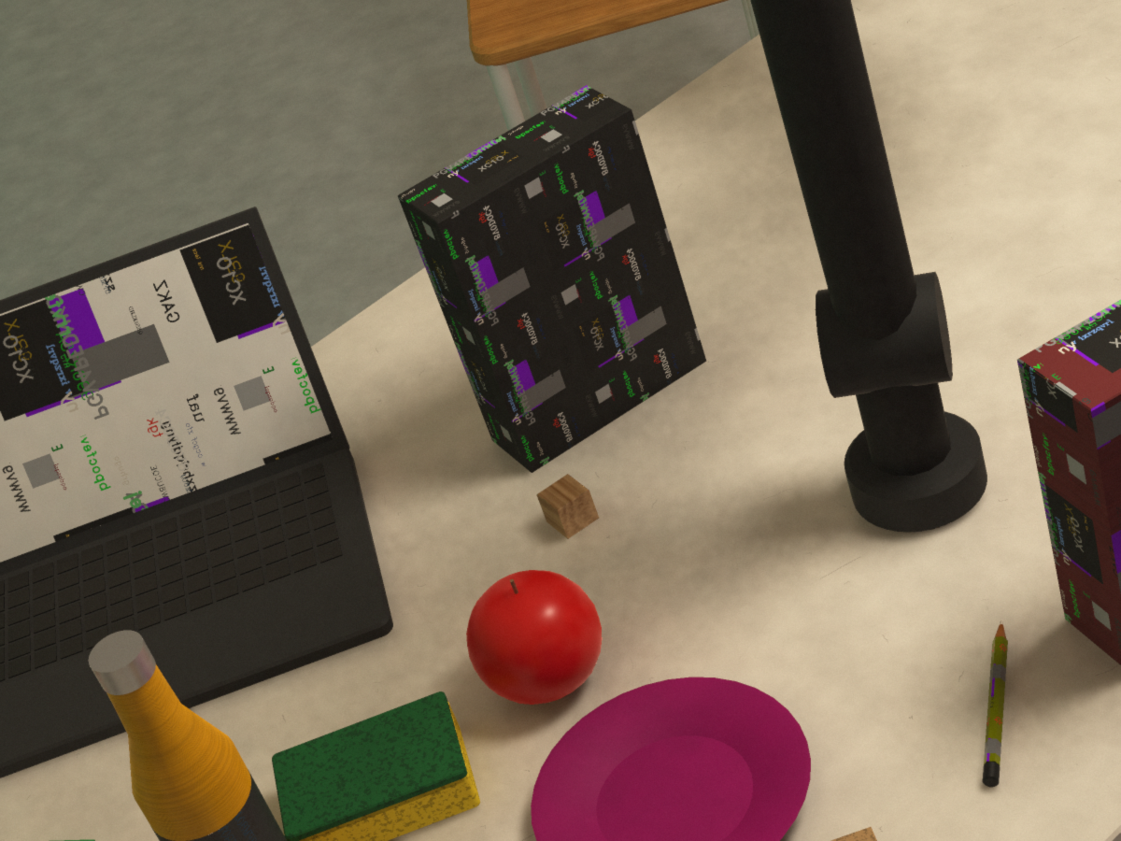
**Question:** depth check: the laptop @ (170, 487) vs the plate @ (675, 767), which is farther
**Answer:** the laptop

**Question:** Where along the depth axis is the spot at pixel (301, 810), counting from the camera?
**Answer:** 1.25 m

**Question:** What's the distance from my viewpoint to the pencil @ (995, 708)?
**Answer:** 1.19 m

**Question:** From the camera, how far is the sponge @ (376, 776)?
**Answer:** 1.25 m

